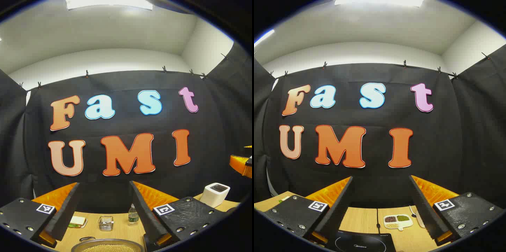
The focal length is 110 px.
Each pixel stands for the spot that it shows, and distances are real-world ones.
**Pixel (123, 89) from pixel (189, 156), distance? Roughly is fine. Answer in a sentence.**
Pixel (189, 156) lies at a distance from pixel (123, 89) of about 606 millimeters.

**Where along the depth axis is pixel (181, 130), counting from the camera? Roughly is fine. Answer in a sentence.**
The range from the camera to pixel (181, 130) is 583 millimeters.

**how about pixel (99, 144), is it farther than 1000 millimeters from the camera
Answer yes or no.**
no

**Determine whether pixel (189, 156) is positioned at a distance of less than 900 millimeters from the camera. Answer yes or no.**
yes

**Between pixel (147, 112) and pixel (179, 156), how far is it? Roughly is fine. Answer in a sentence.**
The real-world distance between pixel (179, 156) and pixel (147, 112) is approximately 328 millimeters.

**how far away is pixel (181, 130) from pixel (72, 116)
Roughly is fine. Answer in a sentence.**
Pixel (181, 130) lies at a distance from pixel (72, 116) of about 639 millimeters.

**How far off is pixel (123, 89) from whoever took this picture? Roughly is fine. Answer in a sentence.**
The distance from the camera to pixel (123, 89) is 677 millimeters.

